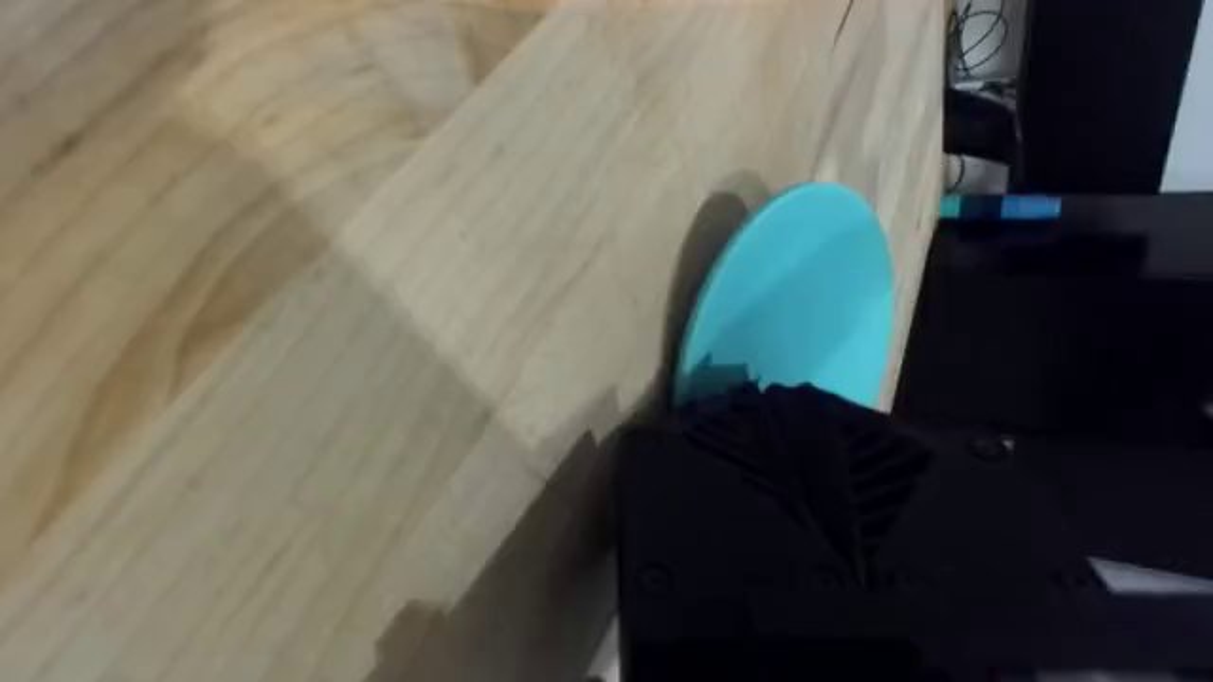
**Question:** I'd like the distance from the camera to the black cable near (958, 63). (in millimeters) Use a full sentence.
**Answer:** Looking through the camera, the black cable near (958, 63) is about 1923mm away.

